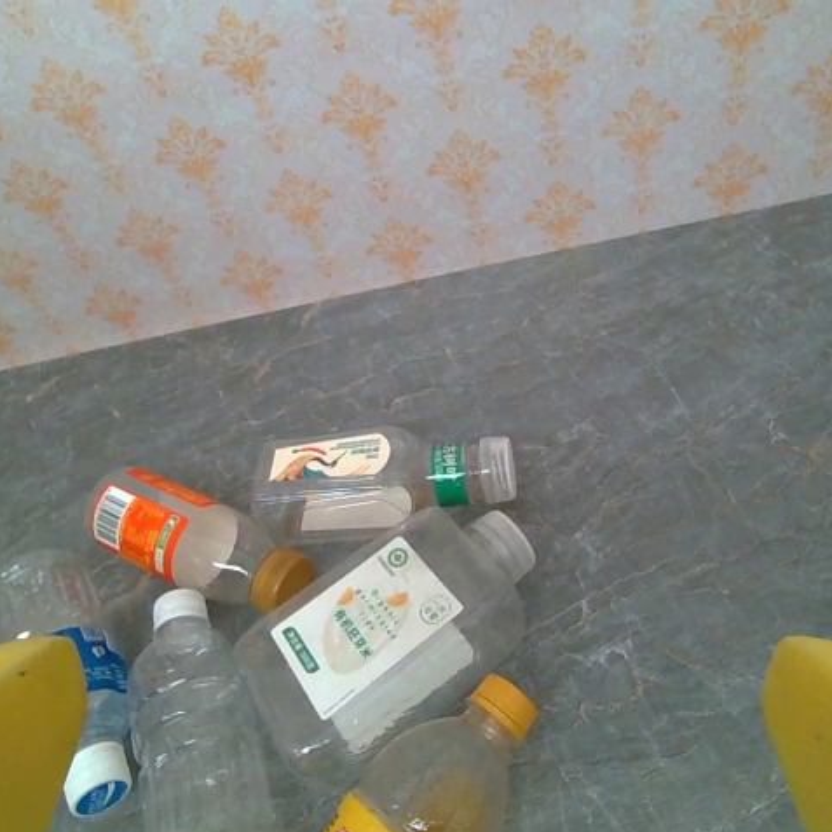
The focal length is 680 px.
If the orange-capped bottle at (431, 787) is nudged a bit to the right in the camera view, does the horizontal gap between it and the red-labelled bottle at (180, 532) shrink? No
Sweeping the red-labelled bottle at (180, 532) away from the white label at (382, 637) means moving it which way in the image, right or left? Left
When a scanner sweeps this picture from top to bottom, does it reach the orange-capped bottle at (431, 787) later than the white label at (382, 637)? Yes
If objects were handed over in order from the top of the image to the bottom, which of the orange-capped bottle at (431, 787) or the white label at (382, 637) would be handed over first? The white label
